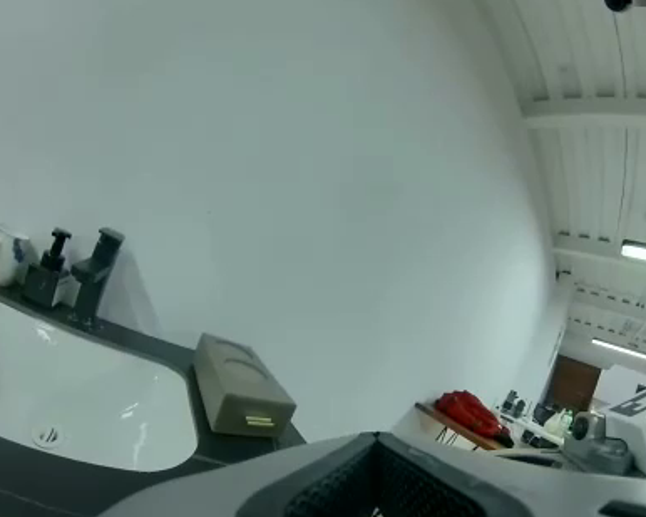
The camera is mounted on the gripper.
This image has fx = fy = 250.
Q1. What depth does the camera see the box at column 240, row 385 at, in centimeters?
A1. It's roughly 34.5 cm from the lens.

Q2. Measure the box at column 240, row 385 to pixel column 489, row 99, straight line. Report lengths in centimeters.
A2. My estimate is 172.1 cm.

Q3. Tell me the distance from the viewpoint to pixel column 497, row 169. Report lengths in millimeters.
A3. Roughly 1285 mm.

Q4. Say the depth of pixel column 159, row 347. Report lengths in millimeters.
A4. Maybe 496 mm.

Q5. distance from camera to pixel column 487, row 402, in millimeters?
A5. Around 1801 mm.

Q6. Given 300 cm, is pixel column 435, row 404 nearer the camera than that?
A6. Yes

